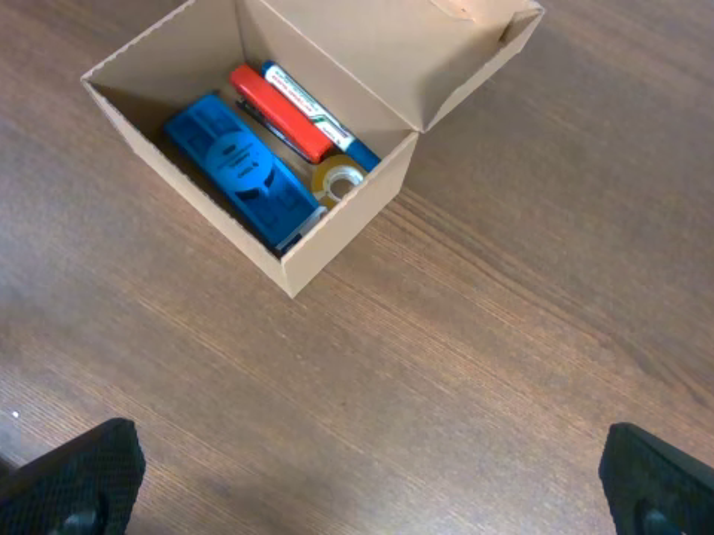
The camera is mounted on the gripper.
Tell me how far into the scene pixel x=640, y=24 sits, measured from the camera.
49.9 centimeters
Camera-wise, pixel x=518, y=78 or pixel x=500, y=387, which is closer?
Pixel x=500, y=387
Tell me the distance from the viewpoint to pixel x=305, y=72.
38.7 centimeters
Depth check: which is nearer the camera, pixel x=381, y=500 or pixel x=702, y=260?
Pixel x=381, y=500
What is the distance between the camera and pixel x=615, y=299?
41.6 centimeters
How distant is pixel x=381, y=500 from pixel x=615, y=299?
26.1 centimeters
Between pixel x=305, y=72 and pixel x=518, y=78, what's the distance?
22.1 centimeters
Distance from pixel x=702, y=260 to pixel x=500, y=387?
23.1 centimeters
